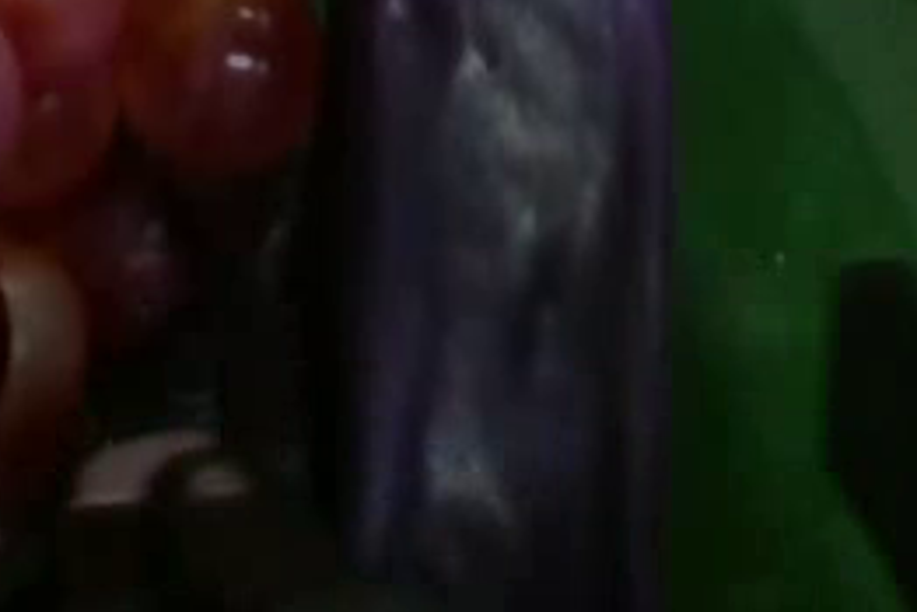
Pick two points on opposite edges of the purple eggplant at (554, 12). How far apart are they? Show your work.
Physical size ≈ 2.8 cm
Opposite edges: (353, 9), (665, 15)
Apparent size = √((665 - 353)² + (15 - 9)²) = 312 px
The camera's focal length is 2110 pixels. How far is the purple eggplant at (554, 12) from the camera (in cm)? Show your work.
Depth = focal length × physical size / apparent size = 2110 × 2.8 / 312 = 18.9 cm
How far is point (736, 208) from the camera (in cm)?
22.7
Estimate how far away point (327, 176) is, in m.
0.202
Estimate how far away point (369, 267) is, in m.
0.186
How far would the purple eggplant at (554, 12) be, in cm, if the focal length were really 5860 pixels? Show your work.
Depth = focal length × physical size / apparent size = 5860 × 2.8 / 312 = 52.6 cm
